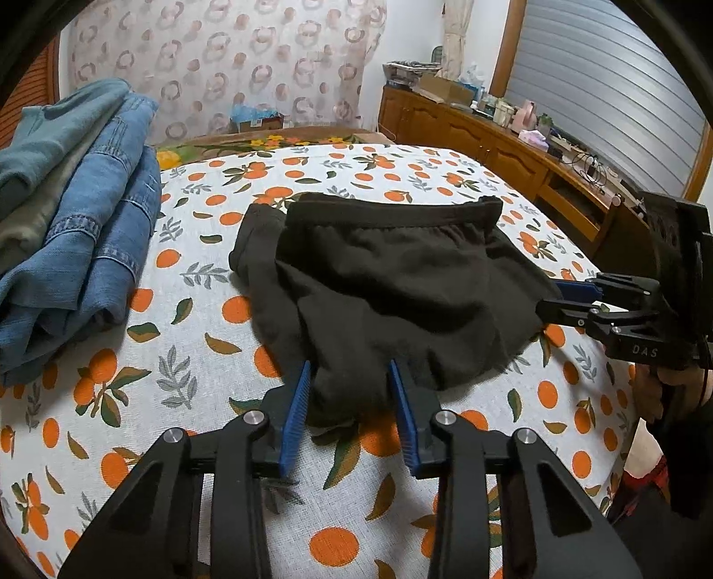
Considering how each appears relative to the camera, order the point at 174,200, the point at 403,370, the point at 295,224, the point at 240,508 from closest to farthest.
the point at 240,508 → the point at 403,370 → the point at 295,224 → the point at 174,200

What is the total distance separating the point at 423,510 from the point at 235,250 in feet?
0.57

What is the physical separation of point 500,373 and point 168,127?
2057 mm

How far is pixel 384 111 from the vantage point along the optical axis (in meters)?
1.77

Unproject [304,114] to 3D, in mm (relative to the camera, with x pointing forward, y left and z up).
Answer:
(1606, 325, 1291)

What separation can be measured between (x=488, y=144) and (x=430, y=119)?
0.48 m

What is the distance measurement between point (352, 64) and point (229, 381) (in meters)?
2.13

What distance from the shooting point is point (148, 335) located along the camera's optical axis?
0.415ft

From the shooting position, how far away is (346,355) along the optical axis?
4.46 inches

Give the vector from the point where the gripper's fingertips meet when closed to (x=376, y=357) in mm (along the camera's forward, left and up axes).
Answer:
(-13, -12, 9)

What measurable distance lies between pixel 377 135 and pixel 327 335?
4.929 ft

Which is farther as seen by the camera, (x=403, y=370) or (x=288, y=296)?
(x=288, y=296)

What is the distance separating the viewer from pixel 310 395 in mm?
109

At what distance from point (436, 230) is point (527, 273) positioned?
0.09 m

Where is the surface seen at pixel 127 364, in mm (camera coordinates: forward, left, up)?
(112, 124, -37)

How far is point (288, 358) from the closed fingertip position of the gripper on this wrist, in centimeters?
3.0

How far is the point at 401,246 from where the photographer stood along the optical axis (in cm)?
14.1

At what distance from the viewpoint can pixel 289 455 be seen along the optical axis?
0.07 m

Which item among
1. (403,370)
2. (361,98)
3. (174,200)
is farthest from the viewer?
(361,98)

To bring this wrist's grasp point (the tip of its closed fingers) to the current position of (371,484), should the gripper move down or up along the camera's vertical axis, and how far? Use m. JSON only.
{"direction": "down", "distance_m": 0.046}

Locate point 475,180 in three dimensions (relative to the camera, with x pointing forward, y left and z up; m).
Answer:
(0.340, -0.180, 0.170)

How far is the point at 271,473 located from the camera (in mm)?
61

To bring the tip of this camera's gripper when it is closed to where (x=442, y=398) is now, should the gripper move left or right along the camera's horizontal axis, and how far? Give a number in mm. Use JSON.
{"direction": "right", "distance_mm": 48}

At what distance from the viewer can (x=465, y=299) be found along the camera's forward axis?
0.13 meters

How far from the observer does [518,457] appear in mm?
56

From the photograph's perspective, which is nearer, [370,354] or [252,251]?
[370,354]
